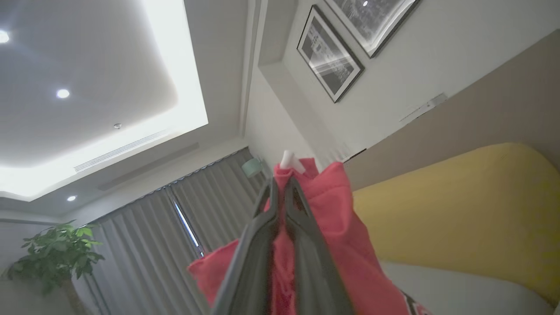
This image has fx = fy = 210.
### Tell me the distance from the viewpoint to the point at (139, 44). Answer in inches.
64.2

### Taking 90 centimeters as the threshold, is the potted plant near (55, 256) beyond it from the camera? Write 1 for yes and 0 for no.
1

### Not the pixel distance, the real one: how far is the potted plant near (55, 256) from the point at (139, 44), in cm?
232.9

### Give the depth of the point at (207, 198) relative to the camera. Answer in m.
3.476

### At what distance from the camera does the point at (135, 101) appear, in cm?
211.0

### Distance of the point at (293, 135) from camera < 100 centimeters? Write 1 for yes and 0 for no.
0

